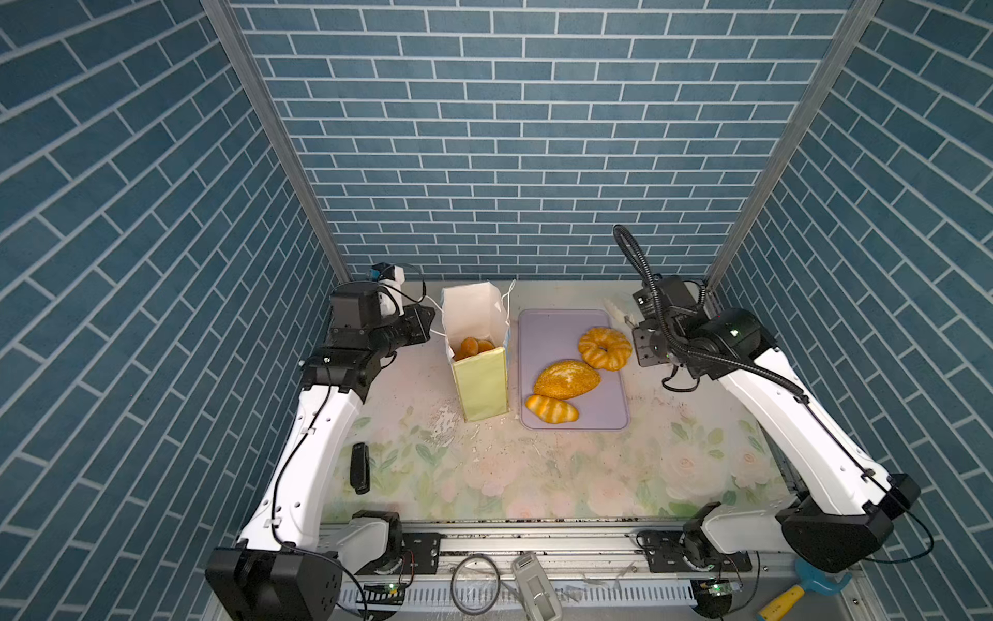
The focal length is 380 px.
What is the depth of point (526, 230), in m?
1.134
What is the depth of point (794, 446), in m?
0.422
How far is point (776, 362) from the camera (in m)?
0.448
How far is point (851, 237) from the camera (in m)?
0.758
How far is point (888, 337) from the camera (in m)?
0.685
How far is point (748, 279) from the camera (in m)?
1.100
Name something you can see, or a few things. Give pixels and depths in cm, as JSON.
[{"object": "small round striped bun", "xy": [474, 345], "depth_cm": 98.2}, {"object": "white paper gift bag", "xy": [471, 310], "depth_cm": 88.6}]
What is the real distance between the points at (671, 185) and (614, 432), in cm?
66.5
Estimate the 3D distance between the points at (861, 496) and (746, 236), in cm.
89.4
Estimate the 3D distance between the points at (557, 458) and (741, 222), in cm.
83.6
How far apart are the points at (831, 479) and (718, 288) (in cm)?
96.1
